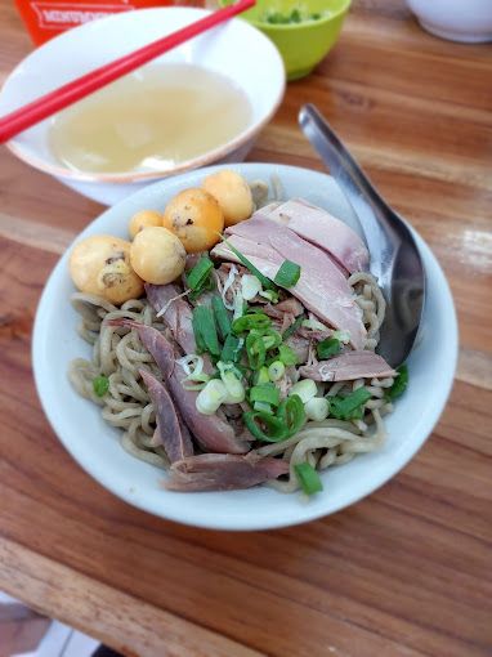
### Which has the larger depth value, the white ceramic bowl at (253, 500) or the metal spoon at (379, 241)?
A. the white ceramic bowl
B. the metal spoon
B

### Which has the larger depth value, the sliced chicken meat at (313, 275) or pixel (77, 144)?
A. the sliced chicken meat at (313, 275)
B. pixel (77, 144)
B

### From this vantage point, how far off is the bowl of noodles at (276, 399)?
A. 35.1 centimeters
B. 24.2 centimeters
A

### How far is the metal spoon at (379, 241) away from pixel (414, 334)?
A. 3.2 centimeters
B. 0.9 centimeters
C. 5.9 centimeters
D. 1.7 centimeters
C

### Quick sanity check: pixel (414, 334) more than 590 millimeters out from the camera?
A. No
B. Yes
A

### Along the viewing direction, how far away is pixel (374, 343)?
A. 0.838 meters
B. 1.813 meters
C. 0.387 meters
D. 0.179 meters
C

